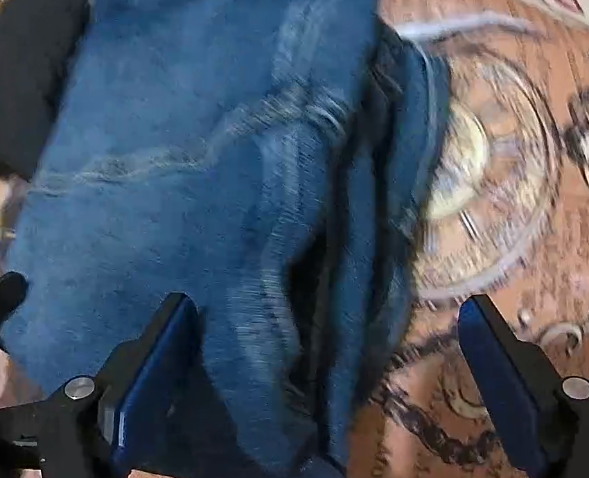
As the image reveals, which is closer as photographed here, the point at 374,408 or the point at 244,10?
the point at 374,408

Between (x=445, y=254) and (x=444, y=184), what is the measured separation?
0.032m

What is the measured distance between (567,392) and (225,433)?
3.71 inches

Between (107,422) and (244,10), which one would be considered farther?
(244,10)

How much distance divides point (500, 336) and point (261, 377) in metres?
0.066

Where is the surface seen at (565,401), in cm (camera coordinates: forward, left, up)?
(6.6, -5.1, -3.3)

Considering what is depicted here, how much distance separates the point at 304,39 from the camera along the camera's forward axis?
169 mm

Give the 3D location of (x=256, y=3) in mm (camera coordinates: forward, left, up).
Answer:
(192, 21, 118)

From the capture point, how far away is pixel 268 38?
18.0 centimetres

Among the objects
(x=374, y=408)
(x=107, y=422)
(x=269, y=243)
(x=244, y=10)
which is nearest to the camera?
(x=107, y=422)

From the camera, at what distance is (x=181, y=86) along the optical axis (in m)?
0.198

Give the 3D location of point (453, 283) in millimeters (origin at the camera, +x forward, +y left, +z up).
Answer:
(170, -66, -20)

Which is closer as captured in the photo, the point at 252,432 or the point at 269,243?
the point at 252,432

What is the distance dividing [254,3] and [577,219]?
188mm

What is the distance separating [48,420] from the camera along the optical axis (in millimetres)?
68

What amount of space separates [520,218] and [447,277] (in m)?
0.042

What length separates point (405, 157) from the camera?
0.175m

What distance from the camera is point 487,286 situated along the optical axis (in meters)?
0.166

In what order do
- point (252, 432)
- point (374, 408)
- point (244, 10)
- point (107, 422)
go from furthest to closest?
point (244, 10)
point (374, 408)
point (252, 432)
point (107, 422)

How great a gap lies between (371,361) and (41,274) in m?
0.155

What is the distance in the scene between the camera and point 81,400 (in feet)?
0.241

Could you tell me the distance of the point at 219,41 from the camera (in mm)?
197

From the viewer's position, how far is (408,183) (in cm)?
17.5
